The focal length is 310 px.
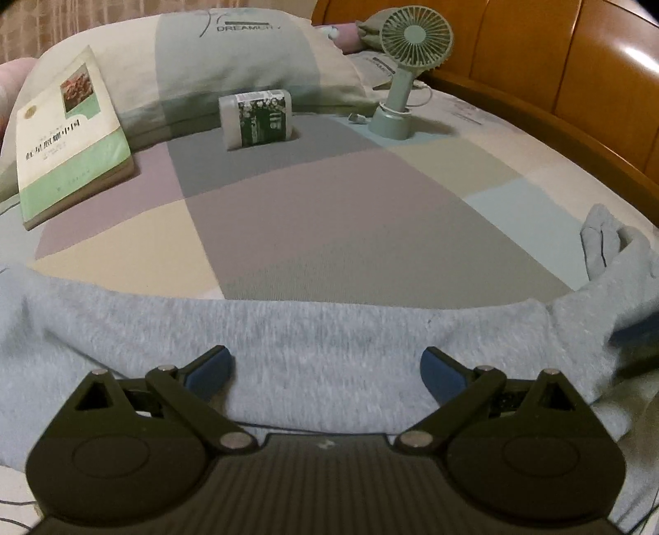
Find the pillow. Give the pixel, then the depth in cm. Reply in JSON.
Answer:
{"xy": [230, 53], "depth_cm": 34.8}

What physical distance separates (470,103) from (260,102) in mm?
637

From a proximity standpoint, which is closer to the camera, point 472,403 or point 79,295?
point 472,403

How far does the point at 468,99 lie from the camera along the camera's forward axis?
65.6 centimetres

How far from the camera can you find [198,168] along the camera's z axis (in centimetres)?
30.4

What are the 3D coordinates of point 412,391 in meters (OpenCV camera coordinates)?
(0.042, 0.055, 0.137)

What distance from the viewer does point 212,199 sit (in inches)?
10.15

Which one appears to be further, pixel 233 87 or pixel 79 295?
pixel 233 87

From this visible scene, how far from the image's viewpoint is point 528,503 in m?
0.035

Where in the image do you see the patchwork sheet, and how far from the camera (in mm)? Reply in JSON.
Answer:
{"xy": [330, 218], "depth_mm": 243}

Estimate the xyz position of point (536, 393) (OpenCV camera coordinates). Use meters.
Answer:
(0.062, 0.034, 0.070)

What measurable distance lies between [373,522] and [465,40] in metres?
0.962

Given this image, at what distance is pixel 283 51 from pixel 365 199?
31.1 cm

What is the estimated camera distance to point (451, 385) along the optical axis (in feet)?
0.357

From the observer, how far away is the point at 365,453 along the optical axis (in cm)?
5.7

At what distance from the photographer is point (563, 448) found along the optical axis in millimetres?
45

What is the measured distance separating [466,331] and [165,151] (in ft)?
1.296

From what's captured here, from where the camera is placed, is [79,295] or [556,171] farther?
[556,171]

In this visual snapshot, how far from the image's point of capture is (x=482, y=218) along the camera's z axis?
0.862ft

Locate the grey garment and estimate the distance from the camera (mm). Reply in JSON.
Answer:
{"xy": [330, 329], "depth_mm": 162}
